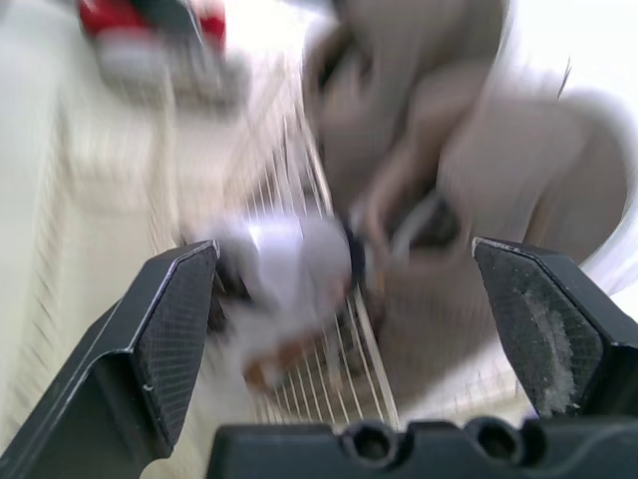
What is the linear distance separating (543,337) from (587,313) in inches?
0.51

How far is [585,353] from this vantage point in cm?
6.4

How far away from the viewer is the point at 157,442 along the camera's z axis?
68 millimetres

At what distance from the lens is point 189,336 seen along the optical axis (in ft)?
0.27

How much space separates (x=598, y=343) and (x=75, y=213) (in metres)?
0.37

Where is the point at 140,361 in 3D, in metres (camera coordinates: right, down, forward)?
(-0.028, 0.019, 0.060)

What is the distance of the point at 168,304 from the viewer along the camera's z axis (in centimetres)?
7.2

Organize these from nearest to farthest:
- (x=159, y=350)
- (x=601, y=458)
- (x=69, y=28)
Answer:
(x=601, y=458) < (x=159, y=350) < (x=69, y=28)

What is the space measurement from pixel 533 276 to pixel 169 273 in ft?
0.23

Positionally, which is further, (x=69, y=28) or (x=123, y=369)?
(x=69, y=28)

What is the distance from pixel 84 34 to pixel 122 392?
0.52 meters

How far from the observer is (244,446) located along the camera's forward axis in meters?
0.05

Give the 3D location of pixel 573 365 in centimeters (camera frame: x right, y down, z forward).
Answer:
(4.4, 2.2, 6.7)

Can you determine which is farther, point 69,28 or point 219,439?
point 69,28

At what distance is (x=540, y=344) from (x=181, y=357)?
0.233 feet

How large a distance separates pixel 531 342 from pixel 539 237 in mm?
46

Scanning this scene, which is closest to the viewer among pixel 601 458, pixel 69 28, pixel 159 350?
pixel 601 458

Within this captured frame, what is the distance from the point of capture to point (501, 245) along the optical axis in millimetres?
94

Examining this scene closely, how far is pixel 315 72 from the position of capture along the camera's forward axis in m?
0.20

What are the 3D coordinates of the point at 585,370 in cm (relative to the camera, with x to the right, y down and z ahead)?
(4.5, 2.2, 6.4)

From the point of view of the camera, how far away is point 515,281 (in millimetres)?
84

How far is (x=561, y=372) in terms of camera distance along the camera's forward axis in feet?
0.23

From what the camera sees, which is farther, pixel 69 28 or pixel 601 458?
pixel 69 28
